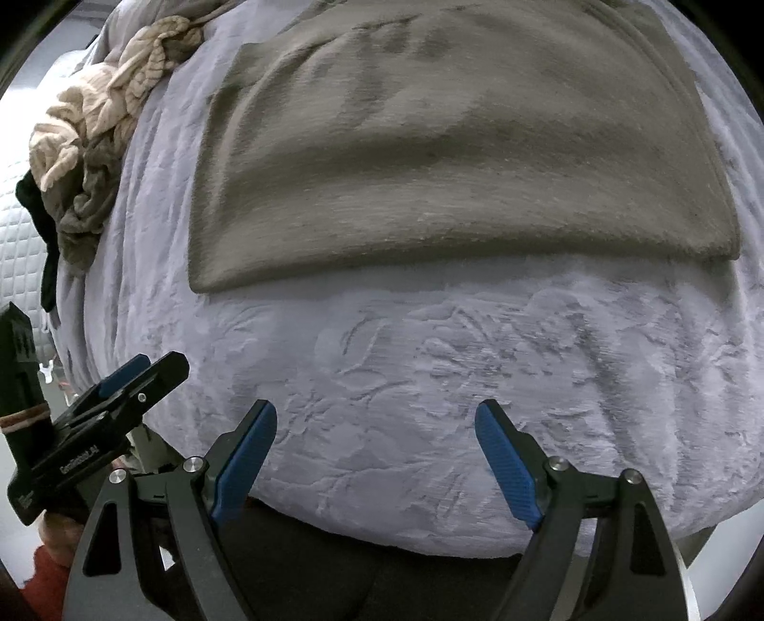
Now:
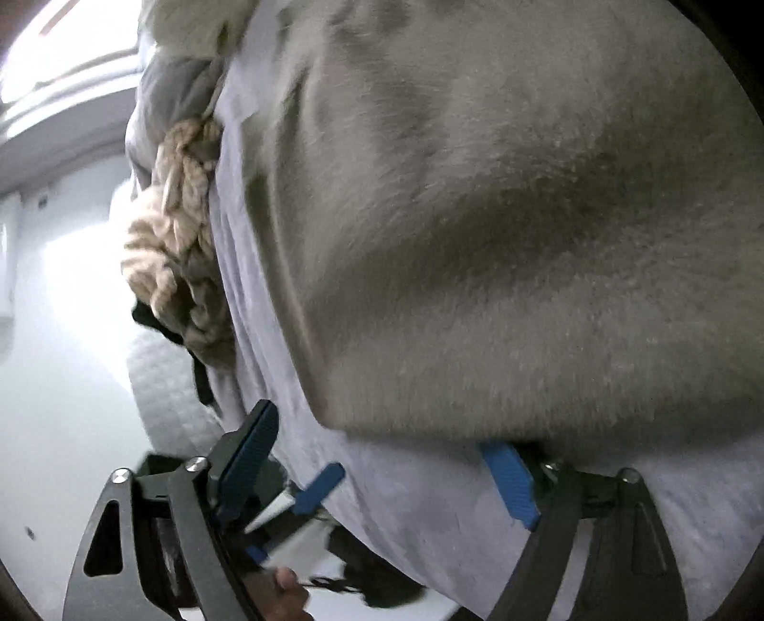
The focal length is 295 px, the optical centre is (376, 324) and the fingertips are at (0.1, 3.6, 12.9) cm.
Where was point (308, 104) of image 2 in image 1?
[314, 60]
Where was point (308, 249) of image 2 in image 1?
[257, 140]
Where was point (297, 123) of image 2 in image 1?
[298, 67]
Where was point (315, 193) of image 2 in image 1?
[285, 109]
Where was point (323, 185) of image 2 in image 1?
[295, 106]
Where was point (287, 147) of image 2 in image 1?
[282, 76]
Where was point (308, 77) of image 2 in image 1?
[325, 45]
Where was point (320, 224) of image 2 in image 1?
[278, 126]
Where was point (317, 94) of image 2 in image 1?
[325, 58]
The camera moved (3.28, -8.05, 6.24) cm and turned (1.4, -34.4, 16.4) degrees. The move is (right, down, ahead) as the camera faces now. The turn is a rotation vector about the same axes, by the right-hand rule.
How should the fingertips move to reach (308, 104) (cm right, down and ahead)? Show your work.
Match in image 1: (314, 60)
Lens distortion: too large to triangulate
Depth ~ 12.2 cm
Right of the camera ~ -3.6 cm
Down from the camera ~ -11.8 cm
Offset = (right, down, depth) - fingertips = (-3.6, -11.8, 12.2) - (0.1, 3.6, 12.9) = (-3.7, -15.4, -0.7) cm
Would closing now pinch that exact spot? no
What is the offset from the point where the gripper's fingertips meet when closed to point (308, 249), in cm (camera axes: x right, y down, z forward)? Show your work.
Match in image 1: (257, 140)
Lens distortion: too large to triangulate
Depth ~ 15.3 cm
Right of the camera ~ -3.7 cm
Down from the camera ~ -4.1 cm
Offset = (right, down, depth) - fingertips = (-3.7, -4.1, 15.3) - (0.1, 3.6, 12.9) = (-3.8, -7.7, 2.4) cm
Would closing now pinch that exact spot? no
